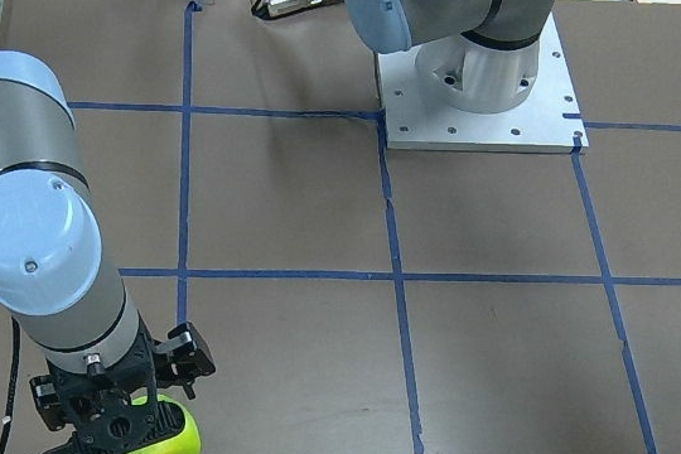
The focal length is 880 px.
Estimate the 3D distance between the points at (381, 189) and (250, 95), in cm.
21.3
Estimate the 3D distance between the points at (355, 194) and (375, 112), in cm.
12.7
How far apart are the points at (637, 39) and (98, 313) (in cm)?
96.9
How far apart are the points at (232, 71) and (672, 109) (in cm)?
57.3
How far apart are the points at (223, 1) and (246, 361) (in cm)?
55.2
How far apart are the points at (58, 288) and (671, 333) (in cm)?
72.2
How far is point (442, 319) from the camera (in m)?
0.95
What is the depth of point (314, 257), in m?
0.99
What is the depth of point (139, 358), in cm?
63.9
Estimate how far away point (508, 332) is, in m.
0.95
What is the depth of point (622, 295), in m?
0.98
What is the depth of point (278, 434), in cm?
87.8
